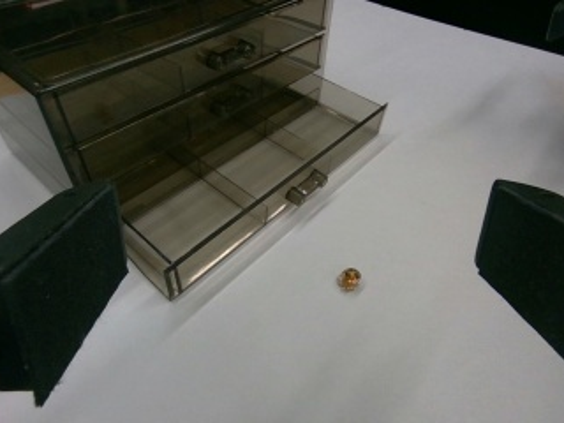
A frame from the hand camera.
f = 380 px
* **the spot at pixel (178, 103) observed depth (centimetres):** 23.6
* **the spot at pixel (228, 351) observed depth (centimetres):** 20.0
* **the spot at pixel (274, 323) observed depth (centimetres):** 21.2
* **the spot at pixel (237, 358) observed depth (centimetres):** 19.7
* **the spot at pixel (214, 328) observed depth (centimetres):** 20.8
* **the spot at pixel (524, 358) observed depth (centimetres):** 20.5
